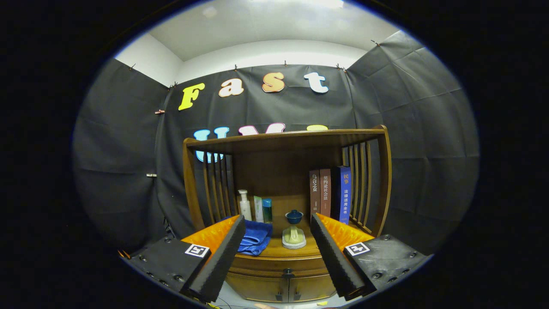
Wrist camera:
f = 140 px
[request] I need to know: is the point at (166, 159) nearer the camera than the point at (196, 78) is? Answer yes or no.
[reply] yes
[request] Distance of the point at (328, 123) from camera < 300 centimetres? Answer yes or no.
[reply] yes
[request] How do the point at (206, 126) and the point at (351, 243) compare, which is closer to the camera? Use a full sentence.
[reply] In the comparison between the point at (206, 126) and the point at (351, 243), the closer to the camera is the point at (351, 243).
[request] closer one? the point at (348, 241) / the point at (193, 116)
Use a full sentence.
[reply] Of the point at (348, 241) and the point at (193, 116), the one in front from the camera's view is the point at (348, 241).
